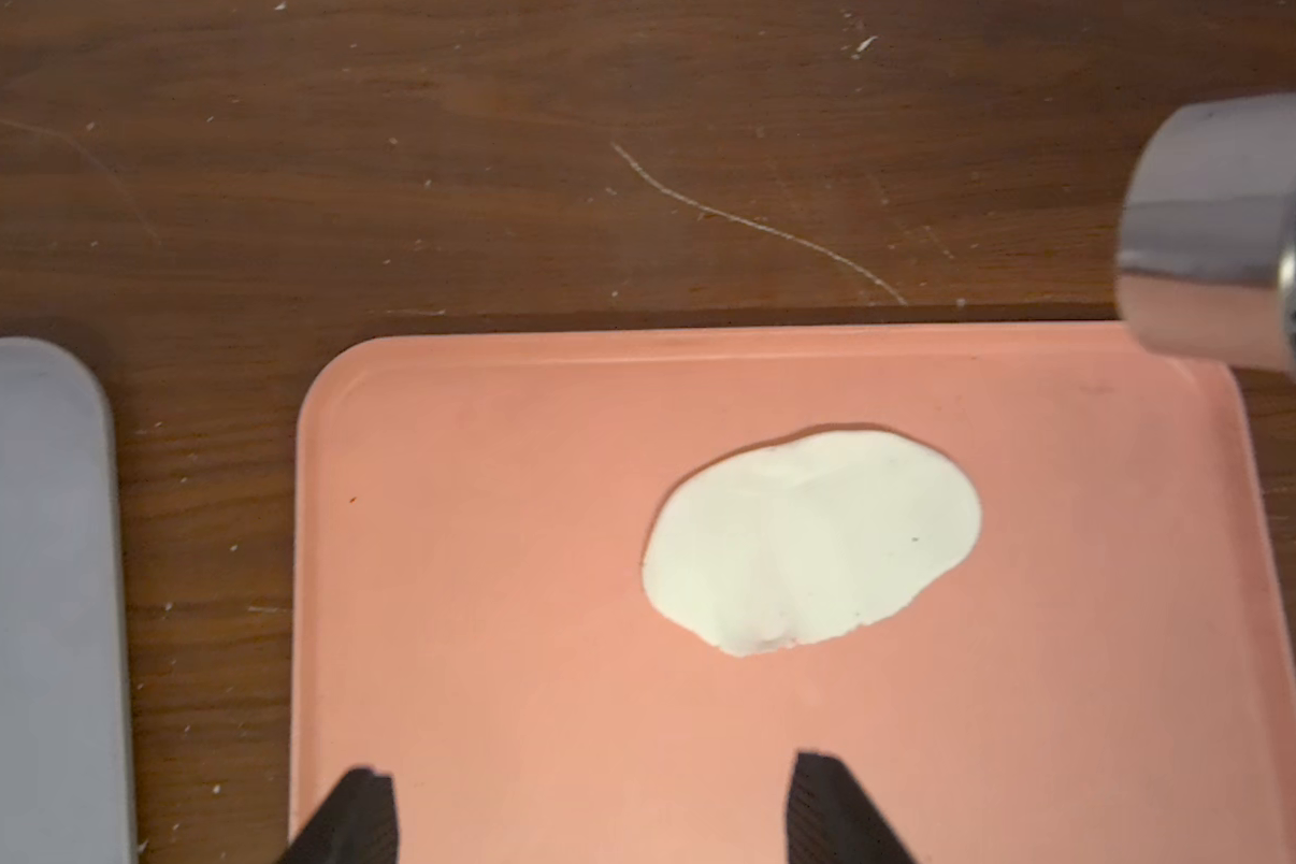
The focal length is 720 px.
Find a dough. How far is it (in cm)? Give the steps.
Pixel: (802, 540)
Opposite edges: (642, 583), (977, 494)
Size in pixels = √((977 − 642)² + (583 − 494)²) = 347 px
Actual size ≈ 14.1 cm
Depth = focal length × actual size ÷ size in pixels = 720 × 14.1 ÷ 347 = 29.3 cm
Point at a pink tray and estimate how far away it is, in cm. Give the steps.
Pixel: (1066, 728)
Opposite edges: (296, 643), (1285, 643)
Size in pixels = 1285 − 296 = 989 px
Actual size ≈ 38.9 cm
Depth = focal length × actual size ÷ size in pixels = 720 × 38.9 ÷ 989 = 28.3 cm
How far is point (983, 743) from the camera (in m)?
0.276
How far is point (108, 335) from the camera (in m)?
0.282
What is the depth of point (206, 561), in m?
0.269
